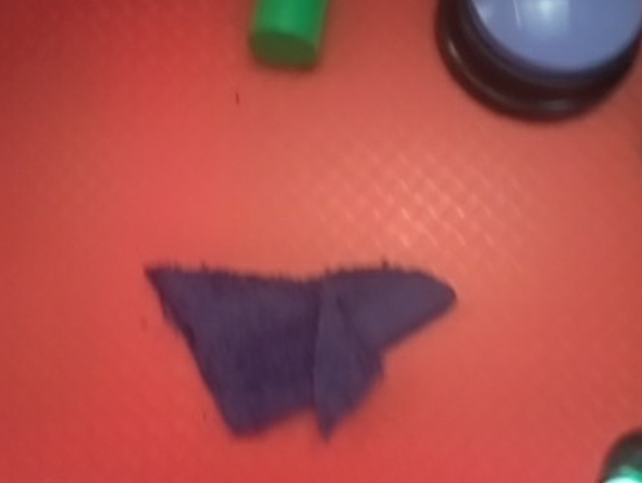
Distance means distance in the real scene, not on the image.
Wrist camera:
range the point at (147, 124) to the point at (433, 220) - 13 cm
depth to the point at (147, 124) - 28 cm
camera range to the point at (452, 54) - 27 cm
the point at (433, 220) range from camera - 27 cm
